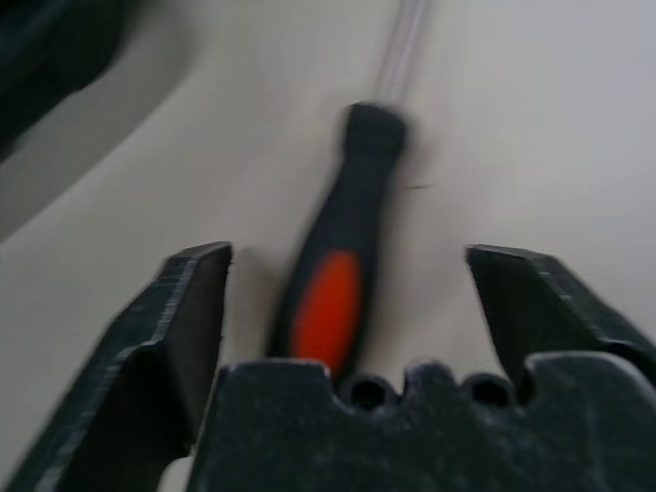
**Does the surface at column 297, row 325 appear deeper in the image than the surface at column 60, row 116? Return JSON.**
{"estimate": false}

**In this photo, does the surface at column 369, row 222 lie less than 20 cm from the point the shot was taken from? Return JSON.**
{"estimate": true}

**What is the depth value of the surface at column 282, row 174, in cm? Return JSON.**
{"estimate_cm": 11.7}

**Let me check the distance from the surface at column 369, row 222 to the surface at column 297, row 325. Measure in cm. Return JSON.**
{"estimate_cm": 3.4}

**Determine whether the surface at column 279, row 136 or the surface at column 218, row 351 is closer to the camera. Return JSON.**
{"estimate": "surface at column 218, row 351"}

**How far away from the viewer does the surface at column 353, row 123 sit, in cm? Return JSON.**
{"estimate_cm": 12.1}

